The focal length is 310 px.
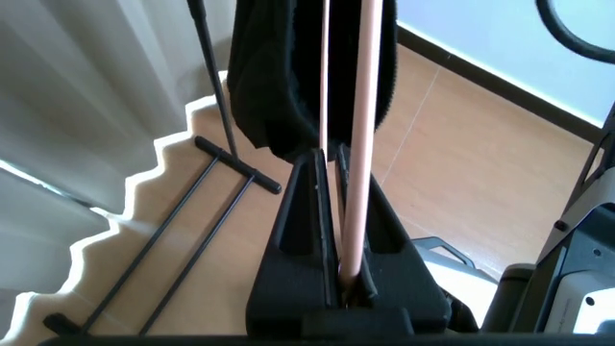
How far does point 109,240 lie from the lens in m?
1.137

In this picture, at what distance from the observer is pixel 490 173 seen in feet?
4.370

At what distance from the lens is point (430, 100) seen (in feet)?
4.815

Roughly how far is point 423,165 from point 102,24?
118.4 cm

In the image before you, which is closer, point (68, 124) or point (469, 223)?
point (68, 124)

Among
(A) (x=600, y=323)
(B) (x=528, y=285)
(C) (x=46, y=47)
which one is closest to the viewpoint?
(A) (x=600, y=323)

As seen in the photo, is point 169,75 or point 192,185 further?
point 192,185

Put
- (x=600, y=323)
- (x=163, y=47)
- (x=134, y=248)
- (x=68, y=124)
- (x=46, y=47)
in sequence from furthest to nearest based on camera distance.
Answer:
(x=134, y=248)
(x=163, y=47)
(x=68, y=124)
(x=46, y=47)
(x=600, y=323)

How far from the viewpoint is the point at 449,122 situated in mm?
1423

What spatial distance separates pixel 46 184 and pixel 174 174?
47.9cm

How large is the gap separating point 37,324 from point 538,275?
1367mm

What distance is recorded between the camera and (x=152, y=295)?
3.549 ft

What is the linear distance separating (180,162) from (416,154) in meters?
0.985

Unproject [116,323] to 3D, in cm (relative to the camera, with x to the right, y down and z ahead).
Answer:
(-62.7, 50.5, 104.1)

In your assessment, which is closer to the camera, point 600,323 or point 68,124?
point 600,323

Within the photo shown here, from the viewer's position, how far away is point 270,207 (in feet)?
4.027

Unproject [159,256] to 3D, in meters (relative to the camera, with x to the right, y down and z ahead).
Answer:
(-0.526, 0.303, 1.130)

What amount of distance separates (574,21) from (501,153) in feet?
1.740

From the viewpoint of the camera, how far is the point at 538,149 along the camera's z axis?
1391 mm

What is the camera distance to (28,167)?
71.3 centimetres

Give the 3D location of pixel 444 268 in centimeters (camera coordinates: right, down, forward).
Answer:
(39.6, 27.4, 89.0)

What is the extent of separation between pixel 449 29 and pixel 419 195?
0.781m

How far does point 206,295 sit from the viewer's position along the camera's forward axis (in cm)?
109.8
